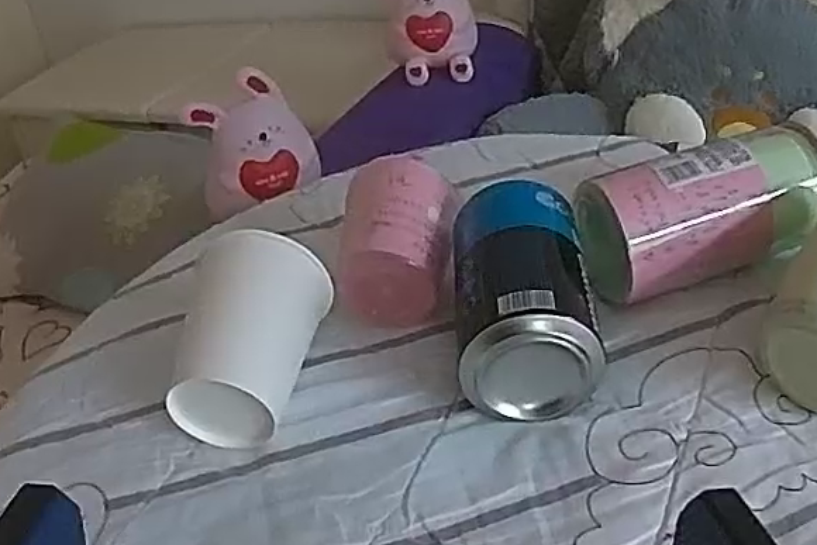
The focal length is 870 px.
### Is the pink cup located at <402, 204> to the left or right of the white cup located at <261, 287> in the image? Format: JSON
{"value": "right"}

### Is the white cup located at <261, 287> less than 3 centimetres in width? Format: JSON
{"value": false}

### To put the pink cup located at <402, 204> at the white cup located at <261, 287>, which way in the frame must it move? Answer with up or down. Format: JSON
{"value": "down"}

